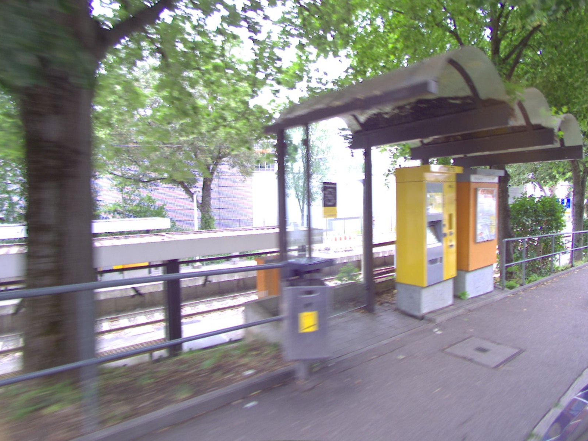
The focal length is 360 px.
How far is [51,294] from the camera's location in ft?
48.0

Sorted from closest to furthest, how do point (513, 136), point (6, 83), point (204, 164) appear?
1. point (6, 83)
2. point (513, 136)
3. point (204, 164)

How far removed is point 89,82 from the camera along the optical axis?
2.11 meters

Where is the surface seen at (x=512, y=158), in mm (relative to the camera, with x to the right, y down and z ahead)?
(3723, -1009, 6217)

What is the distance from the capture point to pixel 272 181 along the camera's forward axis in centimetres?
3868

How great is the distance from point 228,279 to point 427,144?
45.2 feet

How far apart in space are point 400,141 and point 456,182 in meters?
1.44

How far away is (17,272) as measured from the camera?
6607 millimetres

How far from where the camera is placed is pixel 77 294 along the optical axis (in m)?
14.5

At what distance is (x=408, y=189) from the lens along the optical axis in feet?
16.3

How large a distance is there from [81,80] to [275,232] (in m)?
7.48

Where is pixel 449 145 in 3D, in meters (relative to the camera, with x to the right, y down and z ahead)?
(2.36, -1.10, 5.54)

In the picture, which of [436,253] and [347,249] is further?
[347,249]

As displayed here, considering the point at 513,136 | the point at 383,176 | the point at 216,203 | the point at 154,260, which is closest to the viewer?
the point at 513,136

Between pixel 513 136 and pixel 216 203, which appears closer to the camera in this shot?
pixel 513 136

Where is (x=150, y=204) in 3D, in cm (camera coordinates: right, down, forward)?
(-1206, -133, 3057)

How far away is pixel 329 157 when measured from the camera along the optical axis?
32566 millimetres

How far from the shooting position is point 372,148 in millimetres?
4817

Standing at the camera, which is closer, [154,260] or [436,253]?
[436,253]

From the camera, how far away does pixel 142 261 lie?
7.75 metres

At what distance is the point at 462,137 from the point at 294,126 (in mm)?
2987

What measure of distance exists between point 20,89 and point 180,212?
35908 millimetres

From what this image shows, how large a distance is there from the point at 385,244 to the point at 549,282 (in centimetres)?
470
